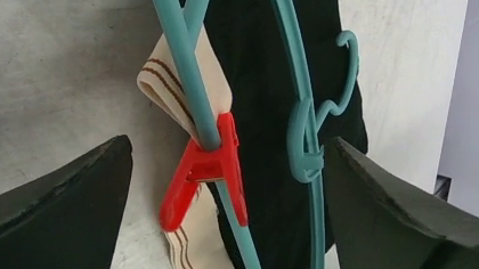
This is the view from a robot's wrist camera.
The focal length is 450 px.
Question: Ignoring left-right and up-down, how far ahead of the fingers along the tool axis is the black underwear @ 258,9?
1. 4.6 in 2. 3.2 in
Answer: 1

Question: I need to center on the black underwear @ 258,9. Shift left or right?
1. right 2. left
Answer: 1

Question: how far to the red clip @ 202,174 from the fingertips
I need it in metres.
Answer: 0.013 m

